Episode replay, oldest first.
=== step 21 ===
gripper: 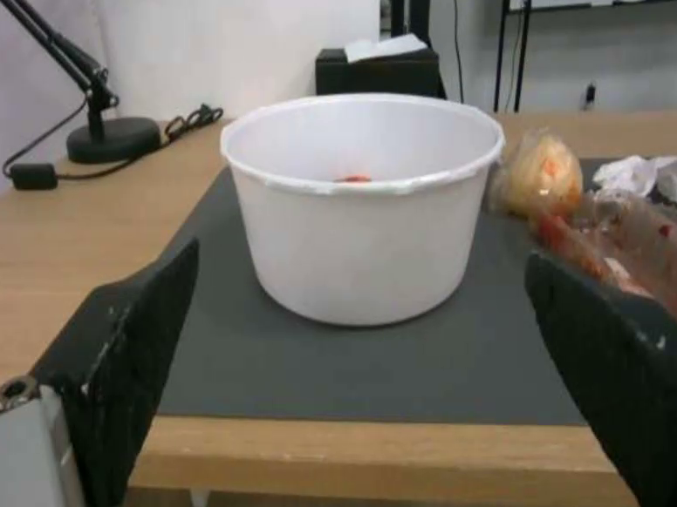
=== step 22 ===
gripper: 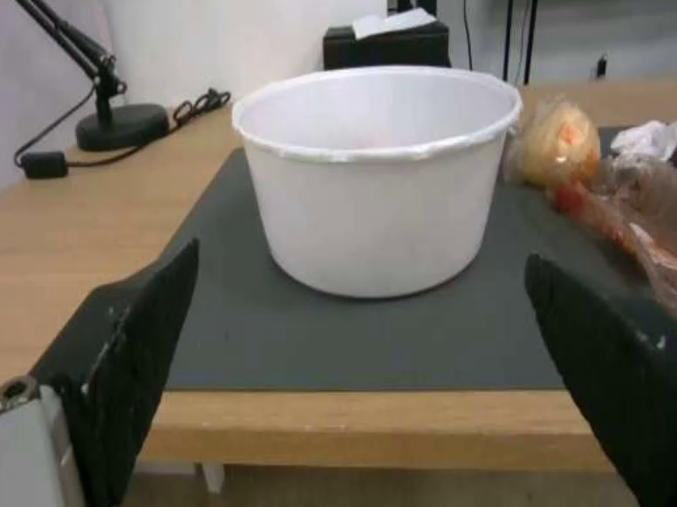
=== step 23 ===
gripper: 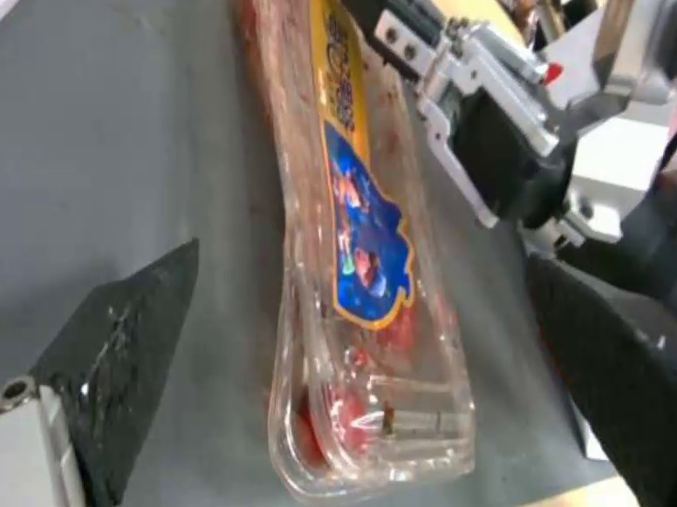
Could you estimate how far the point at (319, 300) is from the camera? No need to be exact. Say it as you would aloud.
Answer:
Fourteen centimetres
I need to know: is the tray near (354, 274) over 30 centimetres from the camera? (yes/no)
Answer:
No
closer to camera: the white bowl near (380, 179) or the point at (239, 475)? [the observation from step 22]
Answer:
The white bowl near (380, 179)
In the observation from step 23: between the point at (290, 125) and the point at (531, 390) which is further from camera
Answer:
The point at (531, 390)
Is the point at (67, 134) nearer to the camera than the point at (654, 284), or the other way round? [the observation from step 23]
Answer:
The point at (67, 134)
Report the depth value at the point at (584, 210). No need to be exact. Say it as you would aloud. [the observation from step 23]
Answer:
Seventeen centimetres
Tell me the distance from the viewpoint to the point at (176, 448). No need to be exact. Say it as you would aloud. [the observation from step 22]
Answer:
Twenty-five centimetres
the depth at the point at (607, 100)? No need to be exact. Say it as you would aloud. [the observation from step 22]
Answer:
Sixty-eight centimetres
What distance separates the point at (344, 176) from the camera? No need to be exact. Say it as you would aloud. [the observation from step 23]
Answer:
Sixteen centimetres
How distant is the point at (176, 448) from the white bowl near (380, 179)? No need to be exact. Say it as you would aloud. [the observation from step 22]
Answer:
Seventeen centimetres
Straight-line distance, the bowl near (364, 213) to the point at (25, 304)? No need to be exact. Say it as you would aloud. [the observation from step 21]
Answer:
Thirty centimetres
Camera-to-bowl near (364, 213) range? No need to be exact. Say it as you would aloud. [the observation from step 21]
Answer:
Twenty-six centimetres
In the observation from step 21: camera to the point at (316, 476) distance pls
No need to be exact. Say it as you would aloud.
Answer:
Twenty-four centimetres
